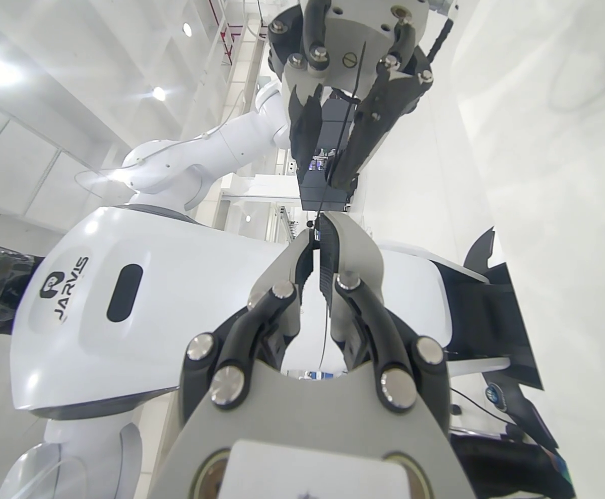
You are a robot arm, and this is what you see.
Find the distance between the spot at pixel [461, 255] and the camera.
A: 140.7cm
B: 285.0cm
A
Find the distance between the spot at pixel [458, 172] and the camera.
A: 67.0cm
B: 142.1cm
B
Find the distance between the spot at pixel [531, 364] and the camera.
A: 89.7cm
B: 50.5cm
B
